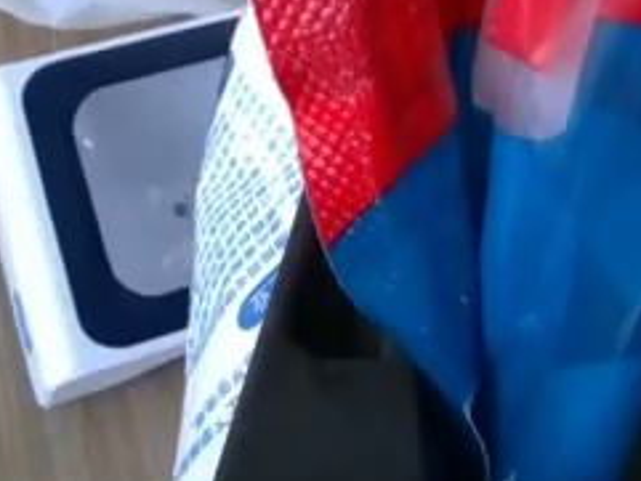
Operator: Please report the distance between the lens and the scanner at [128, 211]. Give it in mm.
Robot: about 247 millimeters
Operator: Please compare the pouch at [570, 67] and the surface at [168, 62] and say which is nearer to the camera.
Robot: the pouch at [570, 67]
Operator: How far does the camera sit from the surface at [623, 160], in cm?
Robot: about 5.7 centimeters
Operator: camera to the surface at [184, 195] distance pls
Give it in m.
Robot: about 0.252 meters
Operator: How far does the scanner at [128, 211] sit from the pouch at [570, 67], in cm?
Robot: about 20.2 centimeters
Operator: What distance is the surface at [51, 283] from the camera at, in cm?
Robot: about 24.2 centimeters
